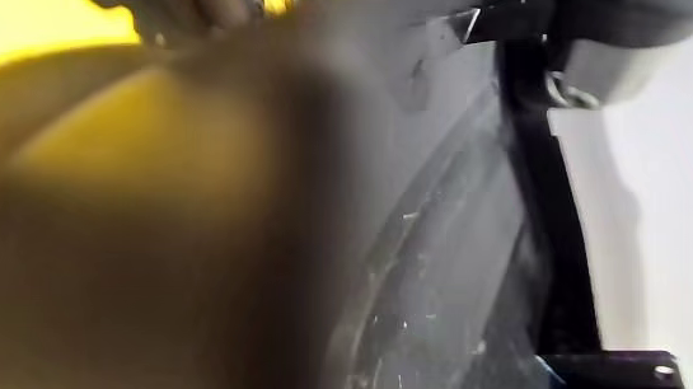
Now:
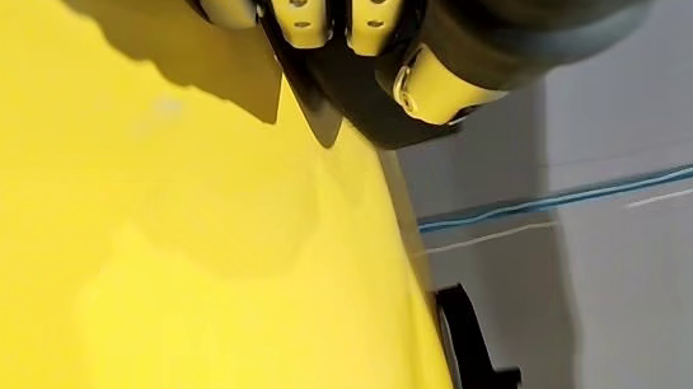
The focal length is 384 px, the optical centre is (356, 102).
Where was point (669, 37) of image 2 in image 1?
out of view
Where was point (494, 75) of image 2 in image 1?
on the gripper
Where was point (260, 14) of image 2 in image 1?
on the gripper
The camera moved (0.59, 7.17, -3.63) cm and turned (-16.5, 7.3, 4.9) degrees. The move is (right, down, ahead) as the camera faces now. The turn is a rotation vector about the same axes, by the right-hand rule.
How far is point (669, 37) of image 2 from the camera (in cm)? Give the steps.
In image 1: out of view, so can't triangulate
Depth ≈ 66.4 cm
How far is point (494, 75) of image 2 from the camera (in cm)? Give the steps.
In image 1: it moves with the camera, so can't triangulate
Depth ≈ 8.8 cm
